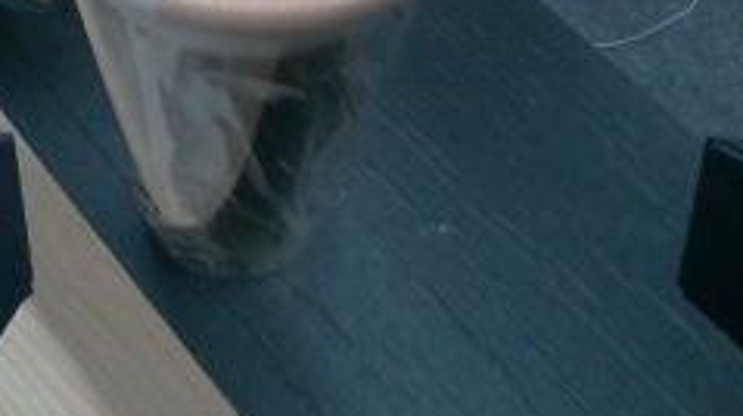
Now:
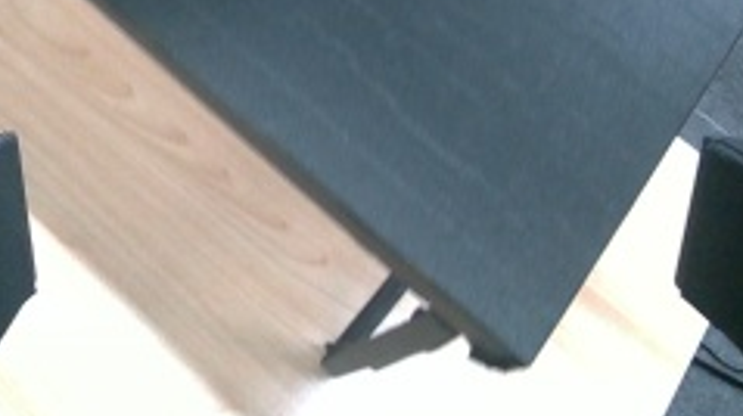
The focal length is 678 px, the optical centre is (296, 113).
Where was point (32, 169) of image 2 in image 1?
[133, 395]
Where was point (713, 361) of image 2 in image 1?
out of view
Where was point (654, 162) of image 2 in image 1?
out of view
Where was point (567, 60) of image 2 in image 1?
out of view
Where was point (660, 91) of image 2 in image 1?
out of view
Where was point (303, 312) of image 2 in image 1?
out of view
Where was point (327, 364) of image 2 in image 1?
out of view
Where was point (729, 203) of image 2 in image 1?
on the gripper
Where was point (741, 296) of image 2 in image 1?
on the gripper
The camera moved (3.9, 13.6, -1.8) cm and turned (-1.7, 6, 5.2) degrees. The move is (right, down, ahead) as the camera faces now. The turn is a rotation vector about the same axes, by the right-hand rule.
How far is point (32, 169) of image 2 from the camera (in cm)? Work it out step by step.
Match in image 1: (133, 395)
Lens distortion: small
With the camera's turn undone = (133, 395) rotated by (1.7, -6, -5.2) degrees = (84, 397)
Shift in y = 397 - 169 = 228 px
Pixels from centre = 397 - 113 = 284 px
Depth = (focal length · move down - pixels from centre · move ahead) / shift = (678 · 13.6 - 284 · (-1.8)) / 228 = (9220.8 - (-511.2)) / 228 = 9732 / 228 = 42.7 cm
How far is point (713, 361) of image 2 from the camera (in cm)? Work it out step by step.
Match in image 1: out of view, so can't triangulate
Depth ≈ 113.5 cm
